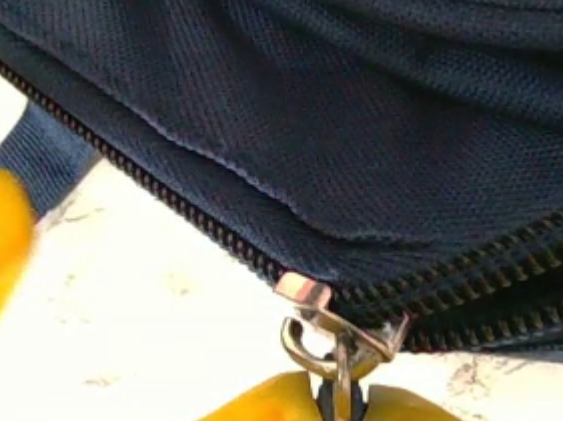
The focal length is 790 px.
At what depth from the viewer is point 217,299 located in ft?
0.59

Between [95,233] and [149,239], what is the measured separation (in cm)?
1.5

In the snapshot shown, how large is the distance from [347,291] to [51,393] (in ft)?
0.40

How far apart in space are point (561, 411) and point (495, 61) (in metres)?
0.07

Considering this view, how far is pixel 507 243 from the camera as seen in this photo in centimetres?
9.4

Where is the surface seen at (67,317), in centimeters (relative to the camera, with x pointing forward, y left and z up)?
(19.8, 5.2, -2.5)

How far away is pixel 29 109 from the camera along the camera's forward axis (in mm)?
205

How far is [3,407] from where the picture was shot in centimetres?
20.5

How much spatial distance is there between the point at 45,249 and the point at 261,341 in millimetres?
63

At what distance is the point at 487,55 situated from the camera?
14.3 centimetres

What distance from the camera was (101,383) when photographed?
19.3 centimetres

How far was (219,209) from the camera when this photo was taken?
0.390 ft

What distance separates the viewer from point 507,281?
0.319ft

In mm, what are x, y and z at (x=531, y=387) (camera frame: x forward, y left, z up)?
(153, -49, -34)

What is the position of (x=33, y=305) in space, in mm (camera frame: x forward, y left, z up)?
(203, 61, -23)

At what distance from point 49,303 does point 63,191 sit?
0.03 meters

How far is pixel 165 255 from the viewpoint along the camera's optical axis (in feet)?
0.62
